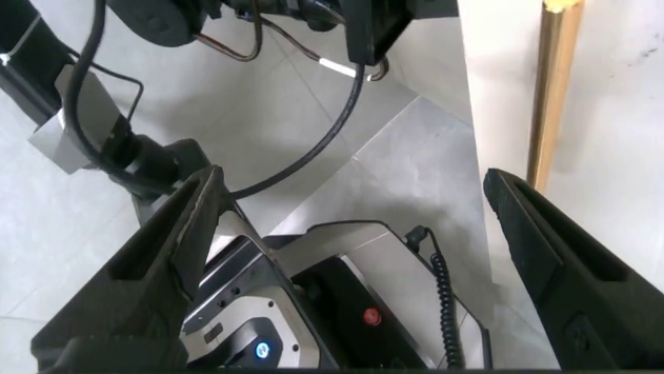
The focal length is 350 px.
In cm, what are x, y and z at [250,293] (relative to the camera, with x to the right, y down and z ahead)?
(-10.4, 13.6, 43.6)

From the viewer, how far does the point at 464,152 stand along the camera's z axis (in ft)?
2.768

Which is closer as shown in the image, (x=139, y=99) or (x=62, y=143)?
(x=62, y=143)

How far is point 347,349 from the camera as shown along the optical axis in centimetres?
58.7

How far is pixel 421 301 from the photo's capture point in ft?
1.878

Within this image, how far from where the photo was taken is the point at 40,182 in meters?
0.613

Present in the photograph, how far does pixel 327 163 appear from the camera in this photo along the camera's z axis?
3.161ft

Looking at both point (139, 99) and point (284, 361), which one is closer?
point (284, 361)

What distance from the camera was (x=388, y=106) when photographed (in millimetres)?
935

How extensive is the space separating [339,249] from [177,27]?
0.493 metres

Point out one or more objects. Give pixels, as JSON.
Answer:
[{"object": "brass handle", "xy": [552, 92]}]

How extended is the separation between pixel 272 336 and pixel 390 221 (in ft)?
1.672

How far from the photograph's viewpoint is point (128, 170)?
0.487 meters

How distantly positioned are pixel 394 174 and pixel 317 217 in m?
0.248

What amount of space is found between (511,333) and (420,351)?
0.779 ft

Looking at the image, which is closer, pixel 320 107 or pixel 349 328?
pixel 349 328

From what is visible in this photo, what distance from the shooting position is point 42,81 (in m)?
0.350

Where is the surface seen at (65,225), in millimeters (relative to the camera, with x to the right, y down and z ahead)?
(-540, 79, 683)
